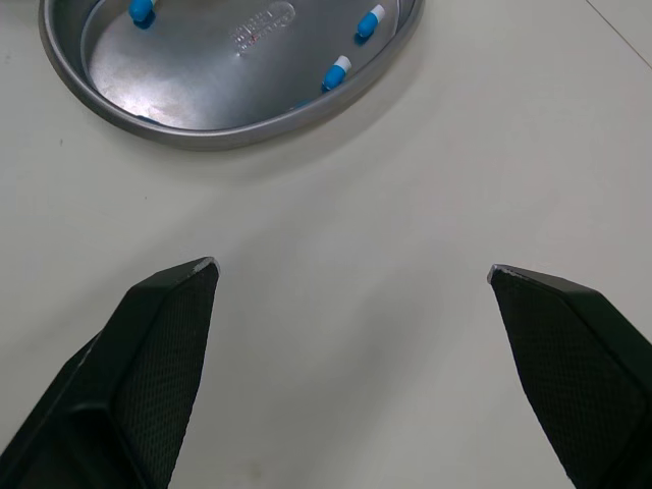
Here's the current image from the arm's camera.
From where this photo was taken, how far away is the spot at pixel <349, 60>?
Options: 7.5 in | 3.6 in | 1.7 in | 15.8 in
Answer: 7.5 in
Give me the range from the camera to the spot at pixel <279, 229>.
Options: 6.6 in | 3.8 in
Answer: 6.6 in
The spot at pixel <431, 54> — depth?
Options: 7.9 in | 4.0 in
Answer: 7.9 in
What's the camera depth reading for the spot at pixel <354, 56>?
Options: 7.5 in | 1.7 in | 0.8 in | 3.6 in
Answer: 7.5 in
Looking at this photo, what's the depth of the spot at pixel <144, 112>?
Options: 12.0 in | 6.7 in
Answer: 6.7 in
